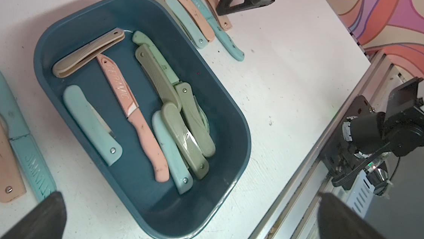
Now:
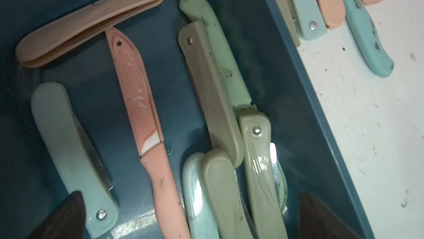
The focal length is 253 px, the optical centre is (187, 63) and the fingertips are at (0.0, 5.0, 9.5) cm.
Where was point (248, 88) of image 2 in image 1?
[175, 73]
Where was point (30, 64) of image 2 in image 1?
[62, 75]
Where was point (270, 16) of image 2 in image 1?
[181, 37]
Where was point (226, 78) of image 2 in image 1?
[164, 70]
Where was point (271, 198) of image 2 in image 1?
[201, 125]
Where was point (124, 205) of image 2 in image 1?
[123, 146]
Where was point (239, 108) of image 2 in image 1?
[174, 83]
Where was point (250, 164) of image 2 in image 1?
[186, 109]
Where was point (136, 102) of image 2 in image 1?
[120, 89]
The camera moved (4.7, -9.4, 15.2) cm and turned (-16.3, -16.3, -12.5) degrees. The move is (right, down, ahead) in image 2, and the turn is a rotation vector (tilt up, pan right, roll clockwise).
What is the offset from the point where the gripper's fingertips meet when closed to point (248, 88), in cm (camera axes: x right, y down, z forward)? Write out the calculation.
Same point in image 1: (175, 73)
Lens distortion: small
With the camera's turn undone = (175, 73) rotated by (16.3, 16.3, 12.5) degrees = (255, 4)
Disparity in y = 4 - 88 = -84 px
Pixels from centre = 4 - 63 = -59 px
Depth = (focal length · move down - pixels from centre · move ahead) / disparity = (253 · (-9.4) - (-59) · 15.2) / (-84) = (-2378.2 - (-896.8)) / (-84) = -1481.4 / (-84) = 17.6 cm
Right of the camera = (x - centre x) · depth / focal length = (248 - 187) · 17.6 / 253 = 4.2 cm
Down from the camera = (y - centre y) · depth / focal length = (88 - 63) · 17.6 / 253 = 1.7 cm
From the fingertips = (right, down, depth) - fingertips = (4.2, 1.7, 17.6) - (0.0, 5.0, 9.5) = (4.2, -3.3, 8.1) cm
Is that point where the fingertips would close? no
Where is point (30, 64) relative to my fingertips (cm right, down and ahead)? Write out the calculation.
Same point in image 1: (62, 75)
Lens distortion: small
With the camera's turn undone = (62, 75) rotated by (16.3, 16.3, 12.5) degrees = (147, -15)
Disparity in x = 147 - 30 = 117 px
Pixels from centre = 147 - 187 = -40 px
Depth = (focal length · move right - pixels from centre · move ahead) / disparity = (253 · 4.7 - (-40) · 15.2) / 117 = (1189.1 - (-608)) / 117 = 1797.1 / 117 = 15.4 cm
Right of the camera = (x - centre x) · depth / focal length = (30 - 187) · 15.4 / 253 = -9.6 cm
Down from the camera = (y - centre y) · depth / focal length = (64 - 63) · 15.4 / 253 = 0.1 cm
From the fingertips = (right, down, depth) - fingertips = (-9.6, 0.1, 15.4) - (0.0, 5.0, 9.5) = (-9.6, -4.9, 5.9) cm
Is that point where the fingertips would close? no
